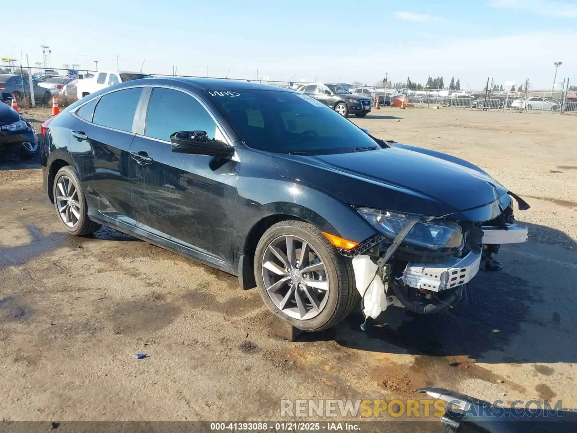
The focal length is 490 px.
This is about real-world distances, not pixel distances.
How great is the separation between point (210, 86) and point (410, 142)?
1012cm

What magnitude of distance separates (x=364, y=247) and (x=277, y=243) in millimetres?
684

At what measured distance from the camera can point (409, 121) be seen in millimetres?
22094

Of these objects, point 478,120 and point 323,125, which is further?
point 478,120

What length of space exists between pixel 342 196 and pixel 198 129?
4.73ft

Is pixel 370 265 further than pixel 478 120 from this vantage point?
No

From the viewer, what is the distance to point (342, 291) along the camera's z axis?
9.95 ft

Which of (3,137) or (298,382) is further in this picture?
(3,137)

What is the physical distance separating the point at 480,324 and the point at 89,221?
12.8 feet

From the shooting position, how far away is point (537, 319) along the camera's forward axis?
12.3 ft

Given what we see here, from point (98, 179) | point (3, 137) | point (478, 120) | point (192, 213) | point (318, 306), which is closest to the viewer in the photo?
point (318, 306)

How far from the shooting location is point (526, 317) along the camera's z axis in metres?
3.77

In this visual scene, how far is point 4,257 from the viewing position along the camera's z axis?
4707 mm

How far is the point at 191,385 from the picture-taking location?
9.27 feet

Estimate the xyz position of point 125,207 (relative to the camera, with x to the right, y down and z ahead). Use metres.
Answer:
(-1.49, -0.08, 4.45)

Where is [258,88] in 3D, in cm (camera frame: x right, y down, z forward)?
(-27, -117, 445)

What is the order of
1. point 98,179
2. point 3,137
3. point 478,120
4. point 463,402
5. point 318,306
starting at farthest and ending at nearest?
point 478,120
point 3,137
point 98,179
point 318,306
point 463,402

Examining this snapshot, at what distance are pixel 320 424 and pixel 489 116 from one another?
30026mm

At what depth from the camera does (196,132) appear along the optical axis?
357 centimetres

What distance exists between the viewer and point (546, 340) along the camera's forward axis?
346cm

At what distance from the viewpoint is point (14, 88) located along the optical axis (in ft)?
69.5

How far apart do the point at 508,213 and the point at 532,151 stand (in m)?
10.1

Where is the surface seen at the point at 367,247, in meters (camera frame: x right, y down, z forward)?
(0.47, 0.18, 2.92)
